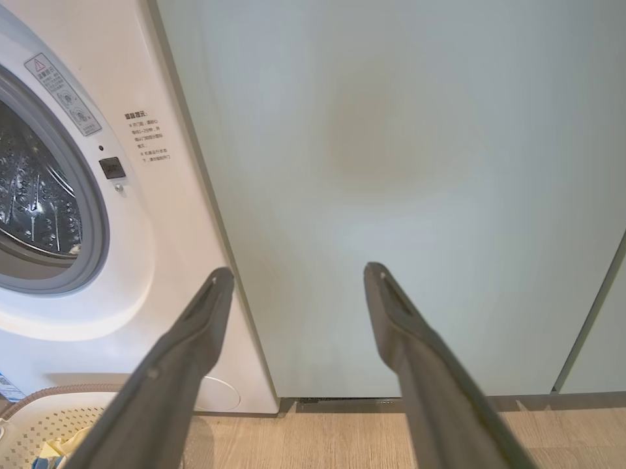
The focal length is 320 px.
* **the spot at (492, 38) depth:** 24.0 centimeters
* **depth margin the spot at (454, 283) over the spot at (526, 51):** 12.4 centimeters
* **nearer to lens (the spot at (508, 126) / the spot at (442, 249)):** The spot at (508, 126)
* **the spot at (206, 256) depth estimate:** 36.6 centimeters
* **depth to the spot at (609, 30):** 23.2 centimeters
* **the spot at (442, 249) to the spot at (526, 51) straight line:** 18.9 centimeters
